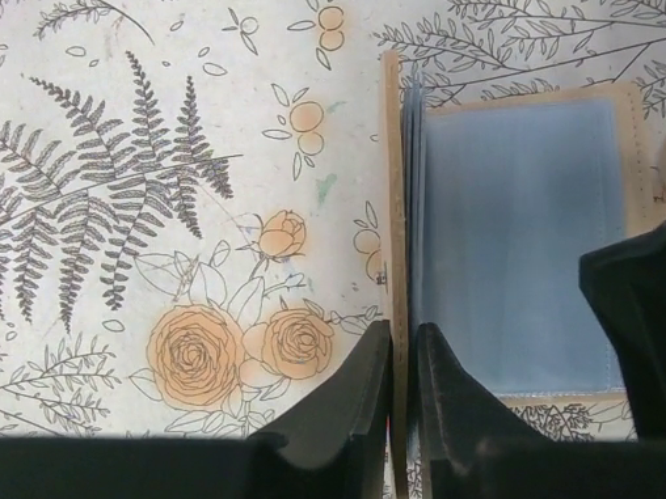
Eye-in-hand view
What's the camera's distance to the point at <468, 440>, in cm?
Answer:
7.3 cm
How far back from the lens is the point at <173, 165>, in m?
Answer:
0.225 m
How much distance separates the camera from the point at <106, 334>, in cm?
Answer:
23.2 cm
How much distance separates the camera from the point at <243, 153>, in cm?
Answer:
21.7 cm
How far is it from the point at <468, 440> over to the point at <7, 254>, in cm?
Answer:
22.9 cm
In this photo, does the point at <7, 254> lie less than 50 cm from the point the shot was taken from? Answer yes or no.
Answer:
yes
